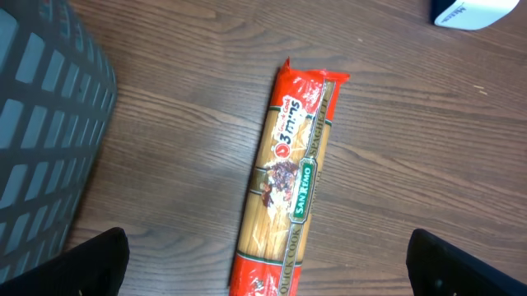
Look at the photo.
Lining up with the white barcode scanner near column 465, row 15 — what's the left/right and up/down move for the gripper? 0.28 metres right, then 0.08 metres up.
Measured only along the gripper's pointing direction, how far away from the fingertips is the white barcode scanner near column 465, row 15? 0.34 metres.
